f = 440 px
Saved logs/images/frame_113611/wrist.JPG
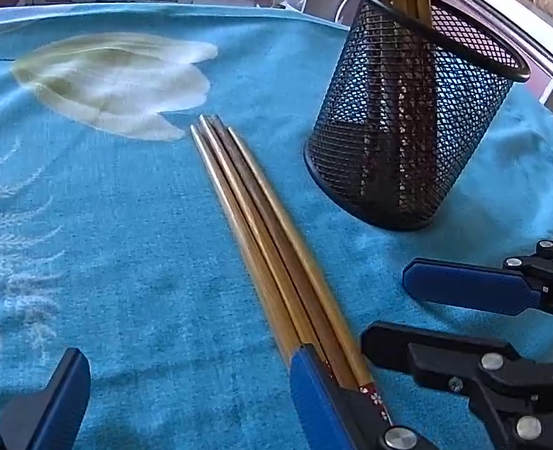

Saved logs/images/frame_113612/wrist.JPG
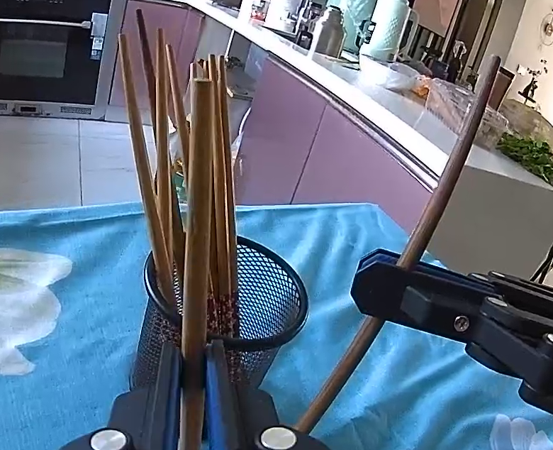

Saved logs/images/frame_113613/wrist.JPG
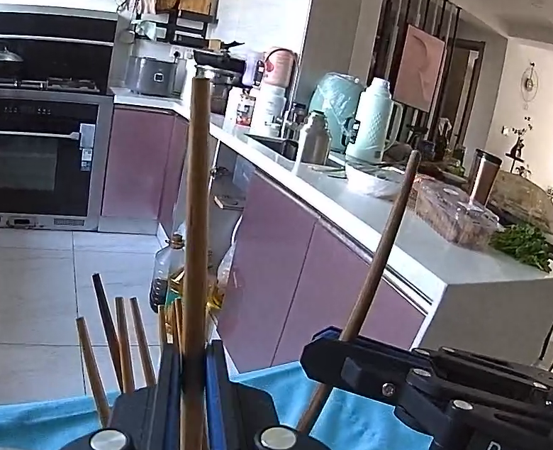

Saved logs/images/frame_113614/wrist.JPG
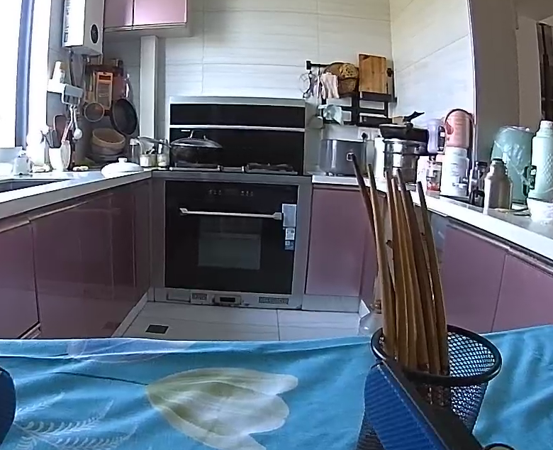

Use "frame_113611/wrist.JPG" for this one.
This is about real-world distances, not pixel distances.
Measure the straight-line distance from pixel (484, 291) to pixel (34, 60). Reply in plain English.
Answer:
The direct distance between pixel (484, 291) and pixel (34, 60) works out to 28 centimeters.
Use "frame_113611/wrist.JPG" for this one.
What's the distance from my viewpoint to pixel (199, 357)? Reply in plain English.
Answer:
The z-distance from the camera to pixel (199, 357) is 14 centimeters.
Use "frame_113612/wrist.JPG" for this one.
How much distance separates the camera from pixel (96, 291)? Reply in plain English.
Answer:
Relative to the camera, pixel (96, 291) sits at a depth of 31 centimeters.
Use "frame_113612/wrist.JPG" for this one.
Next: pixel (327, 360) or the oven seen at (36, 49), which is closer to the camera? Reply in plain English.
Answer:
Of pixel (327, 360) and the oven seen at (36, 49), the shallower in depth is pixel (327, 360).
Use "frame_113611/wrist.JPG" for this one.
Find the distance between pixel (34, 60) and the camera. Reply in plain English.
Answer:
The distance from the camera to pixel (34, 60) is 23 centimeters.
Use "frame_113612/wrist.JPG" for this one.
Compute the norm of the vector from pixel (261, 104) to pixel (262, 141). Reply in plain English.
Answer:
The distance from pixel (261, 104) to pixel (262, 141) is 13 centimeters.
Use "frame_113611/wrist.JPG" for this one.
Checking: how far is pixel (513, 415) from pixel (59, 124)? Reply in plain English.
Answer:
The real-world distance between pixel (513, 415) and pixel (59, 124) is approximately 22 centimeters.
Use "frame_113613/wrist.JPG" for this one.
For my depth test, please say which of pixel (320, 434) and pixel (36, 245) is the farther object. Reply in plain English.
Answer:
For pixel (320, 434) versus pixel (36, 245), the deeper object is pixel (36, 245).
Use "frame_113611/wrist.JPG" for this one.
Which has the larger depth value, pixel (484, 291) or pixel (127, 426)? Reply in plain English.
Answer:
Comparing pixel (484, 291) with pixel (127, 426), the object at greater depth is pixel (484, 291).
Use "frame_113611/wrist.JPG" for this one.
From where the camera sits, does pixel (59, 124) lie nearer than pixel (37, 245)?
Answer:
Nope.
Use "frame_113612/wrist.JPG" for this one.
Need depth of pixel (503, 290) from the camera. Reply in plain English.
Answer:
From the lens, pixel (503, 290) is about 16 centimeters away.
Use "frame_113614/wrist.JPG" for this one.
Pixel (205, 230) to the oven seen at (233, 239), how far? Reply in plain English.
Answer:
Straight-line distance, pixel (205, 230) to the oven seen at (233, 239): 17 centimeters.
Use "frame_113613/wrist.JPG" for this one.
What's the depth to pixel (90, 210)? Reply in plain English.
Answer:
The distance between the lens and pixel (90, 210) is 229 centimeters.
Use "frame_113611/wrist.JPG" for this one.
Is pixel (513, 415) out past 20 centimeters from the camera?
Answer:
Nope.
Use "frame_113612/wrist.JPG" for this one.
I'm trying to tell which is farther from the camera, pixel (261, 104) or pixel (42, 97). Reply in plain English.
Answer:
Of the pair pixel (261, 104) and pixel (42, 97), the one farther out is pixel (42, 97).
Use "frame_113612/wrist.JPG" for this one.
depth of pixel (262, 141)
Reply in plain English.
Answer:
The estimated depth of pixel (262, 141) from the camera is 136 centimeters.
